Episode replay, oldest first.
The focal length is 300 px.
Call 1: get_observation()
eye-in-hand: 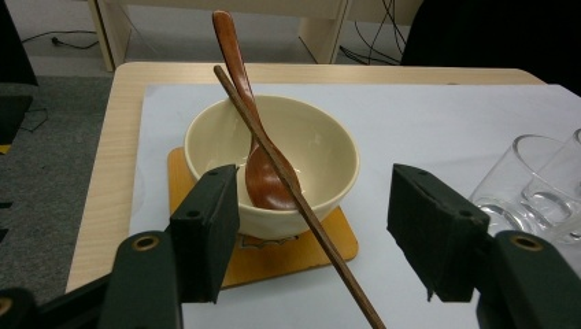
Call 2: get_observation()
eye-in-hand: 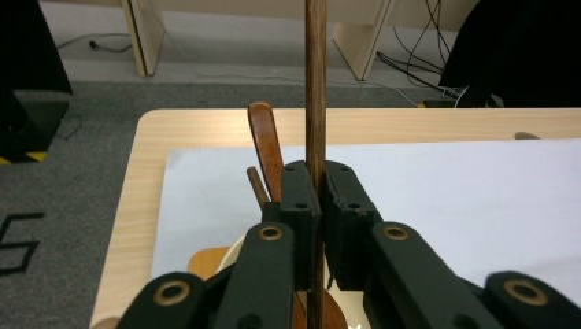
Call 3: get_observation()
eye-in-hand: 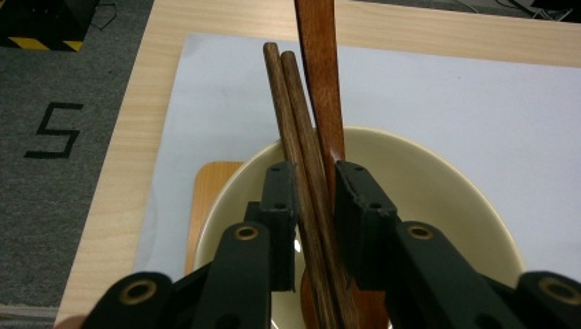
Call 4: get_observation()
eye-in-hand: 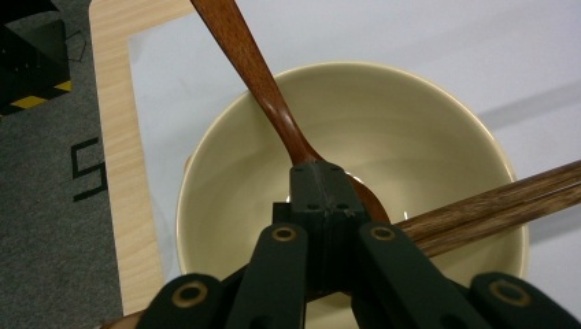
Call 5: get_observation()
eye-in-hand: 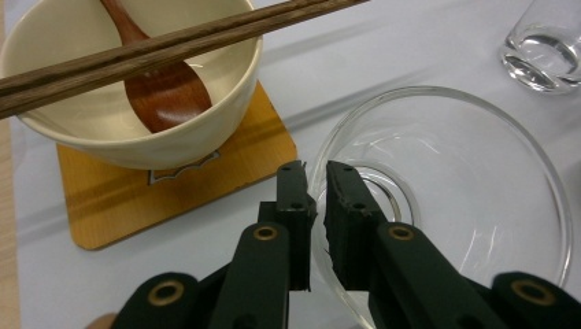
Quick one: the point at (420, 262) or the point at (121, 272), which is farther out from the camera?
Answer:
the point at (121, 272)
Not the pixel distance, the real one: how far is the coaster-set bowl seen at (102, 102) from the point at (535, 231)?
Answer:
around 273 millimetres
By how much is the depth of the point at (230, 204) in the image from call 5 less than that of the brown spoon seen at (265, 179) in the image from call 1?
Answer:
42 millimetres
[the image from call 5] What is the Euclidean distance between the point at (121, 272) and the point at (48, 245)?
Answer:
around 46 millimetres
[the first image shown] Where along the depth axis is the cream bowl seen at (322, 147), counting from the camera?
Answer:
around 250 millimetres
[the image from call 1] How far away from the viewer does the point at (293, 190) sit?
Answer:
around 170 millimetres
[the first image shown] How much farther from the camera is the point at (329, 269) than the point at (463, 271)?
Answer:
around 149 millimetres
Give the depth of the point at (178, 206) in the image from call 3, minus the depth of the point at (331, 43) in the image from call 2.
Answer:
-1943 millimetres
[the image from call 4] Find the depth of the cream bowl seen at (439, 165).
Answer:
around 130 millimetres
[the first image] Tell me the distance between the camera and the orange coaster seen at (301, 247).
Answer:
around 228 millimetres
